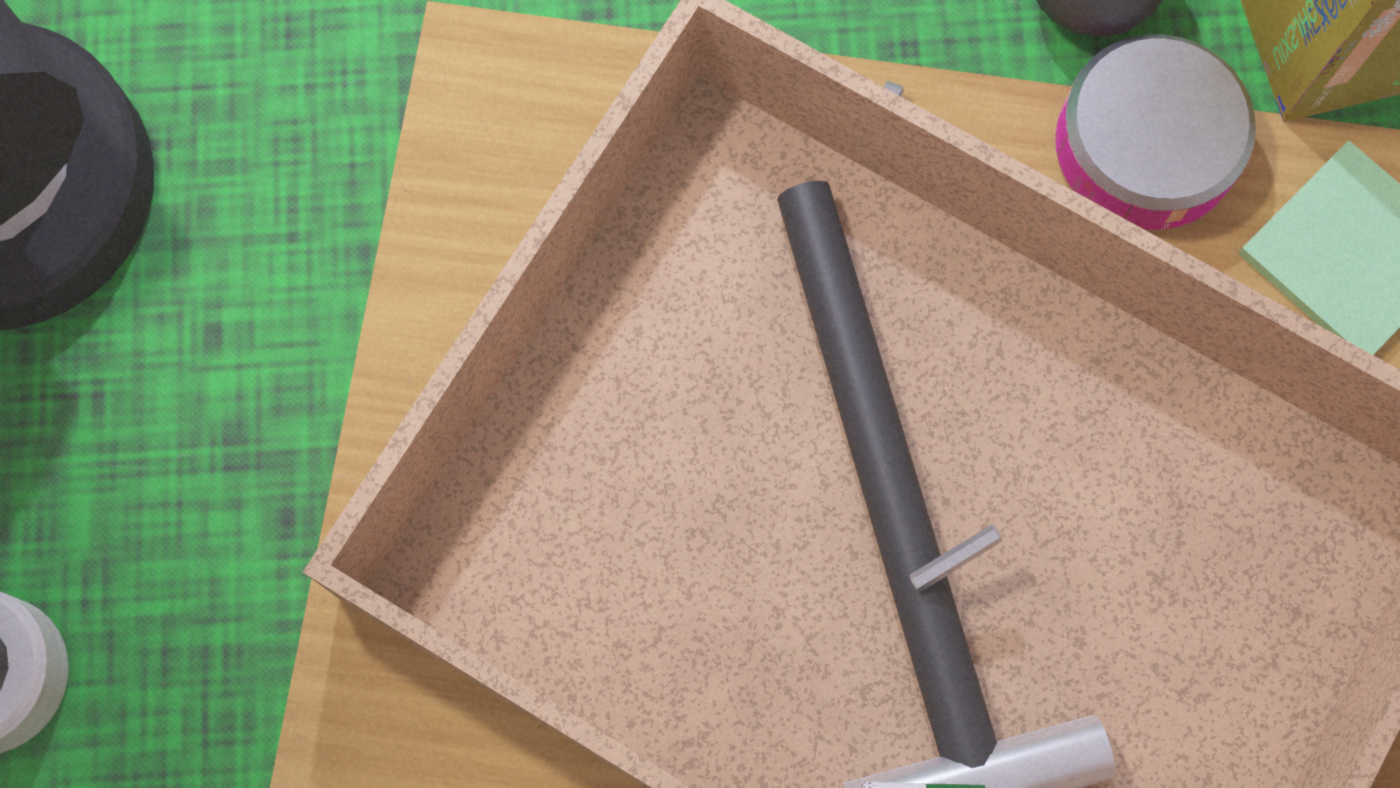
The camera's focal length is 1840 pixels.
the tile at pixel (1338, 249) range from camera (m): 0.836
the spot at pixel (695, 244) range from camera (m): 0.843
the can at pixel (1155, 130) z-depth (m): 0.822
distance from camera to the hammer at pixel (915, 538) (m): 0.782
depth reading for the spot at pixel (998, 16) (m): 0.875
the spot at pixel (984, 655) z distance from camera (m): 0.795
